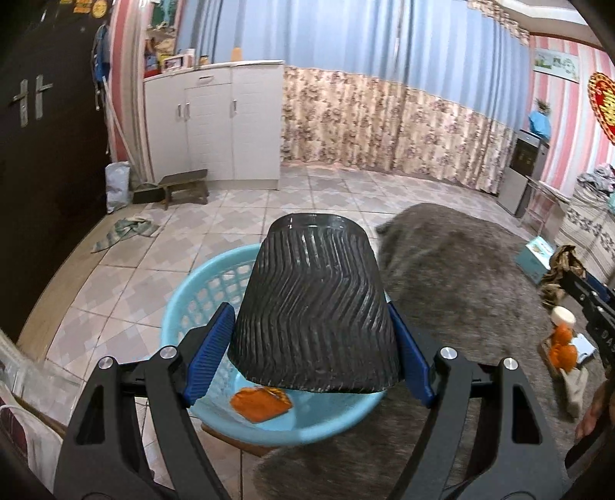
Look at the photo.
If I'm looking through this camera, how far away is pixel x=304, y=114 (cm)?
Estimated at 191.3 centimetres.
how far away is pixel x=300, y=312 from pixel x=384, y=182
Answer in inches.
85.5 inches
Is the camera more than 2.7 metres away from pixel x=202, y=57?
No
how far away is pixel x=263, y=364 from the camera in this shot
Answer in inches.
Estimated at 3.2 inches.
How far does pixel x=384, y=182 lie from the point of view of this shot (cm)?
Approximately 204.9 centimetres.
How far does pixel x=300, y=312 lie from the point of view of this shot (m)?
Its depth is about 0.089 metres.
